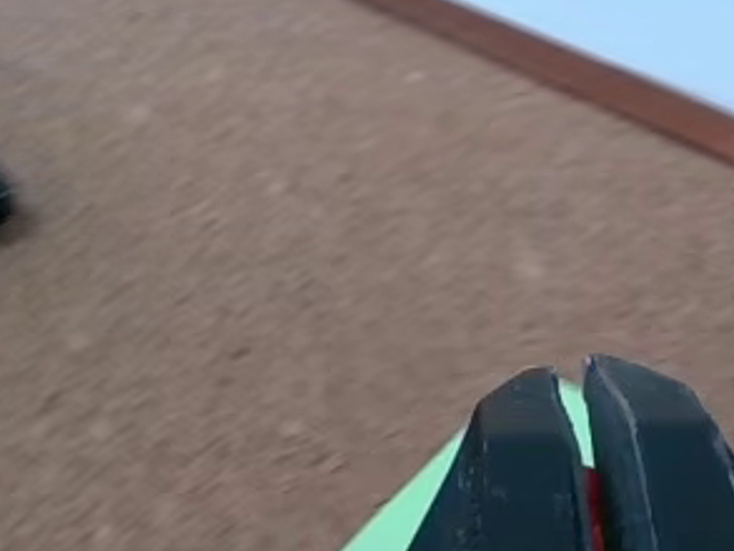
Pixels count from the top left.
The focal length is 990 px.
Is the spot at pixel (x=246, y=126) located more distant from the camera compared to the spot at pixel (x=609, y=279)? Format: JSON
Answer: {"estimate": true}
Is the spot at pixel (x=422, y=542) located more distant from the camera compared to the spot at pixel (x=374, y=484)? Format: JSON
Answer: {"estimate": false}
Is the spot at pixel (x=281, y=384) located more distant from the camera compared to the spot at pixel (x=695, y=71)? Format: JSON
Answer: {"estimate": false}
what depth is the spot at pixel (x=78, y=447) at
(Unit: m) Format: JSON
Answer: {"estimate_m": 0.188}
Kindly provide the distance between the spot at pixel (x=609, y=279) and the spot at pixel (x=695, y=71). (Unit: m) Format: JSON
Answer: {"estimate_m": 0.111}
